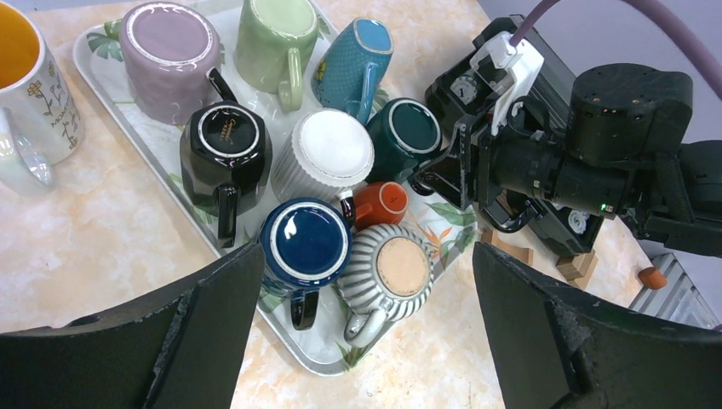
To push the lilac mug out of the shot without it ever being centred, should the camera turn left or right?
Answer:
right
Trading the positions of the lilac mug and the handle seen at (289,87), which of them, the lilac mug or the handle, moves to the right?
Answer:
the lilac mug
